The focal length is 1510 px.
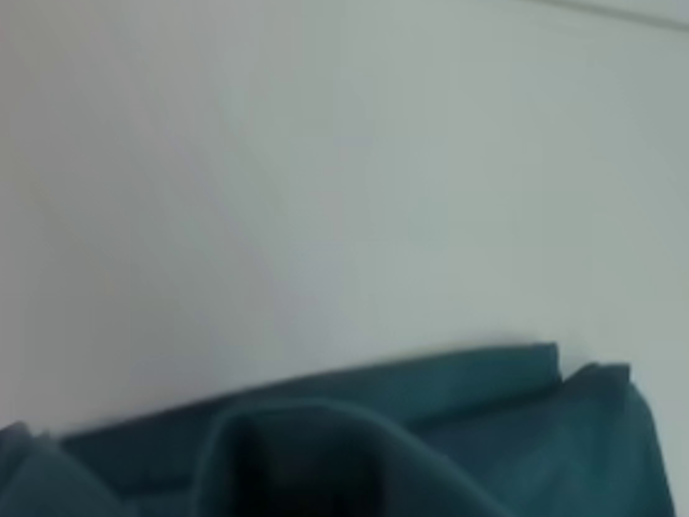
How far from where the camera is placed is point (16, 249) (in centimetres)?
41.5

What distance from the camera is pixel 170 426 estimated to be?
420mm

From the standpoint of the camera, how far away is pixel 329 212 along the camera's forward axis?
0.502 m

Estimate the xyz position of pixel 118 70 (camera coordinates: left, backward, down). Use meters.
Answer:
(0.068, -0.464, -0.057)

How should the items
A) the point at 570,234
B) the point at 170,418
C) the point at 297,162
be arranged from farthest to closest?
1. the point at 570,234
2. the point at 297,162
3. the point at 170,418

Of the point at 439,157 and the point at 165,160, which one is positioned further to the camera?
the point at 439,157

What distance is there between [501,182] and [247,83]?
11.9 centimetres

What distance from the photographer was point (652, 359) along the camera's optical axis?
593 millimetres

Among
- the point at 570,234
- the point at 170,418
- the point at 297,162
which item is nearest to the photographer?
the point at 170,418

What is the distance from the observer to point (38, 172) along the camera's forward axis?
43.0 cm

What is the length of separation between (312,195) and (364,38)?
78 millimetres

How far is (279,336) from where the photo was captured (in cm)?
46.6

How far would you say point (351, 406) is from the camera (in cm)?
46.7

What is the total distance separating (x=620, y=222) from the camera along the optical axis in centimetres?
61.2

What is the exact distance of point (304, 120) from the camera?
51.0 cm

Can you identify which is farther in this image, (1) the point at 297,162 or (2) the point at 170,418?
(1) the point at 297,162

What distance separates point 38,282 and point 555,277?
0.736 feet

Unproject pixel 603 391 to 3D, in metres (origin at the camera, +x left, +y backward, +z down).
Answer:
(-0.094, -0.547, 0.049)

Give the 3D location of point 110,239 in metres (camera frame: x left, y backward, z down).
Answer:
(0.067, -0.438, -0.005)

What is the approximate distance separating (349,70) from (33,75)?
0.131 meters

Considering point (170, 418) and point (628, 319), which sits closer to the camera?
point (170, 418)

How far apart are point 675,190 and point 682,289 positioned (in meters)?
0.050

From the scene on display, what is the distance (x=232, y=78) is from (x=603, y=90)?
207mm
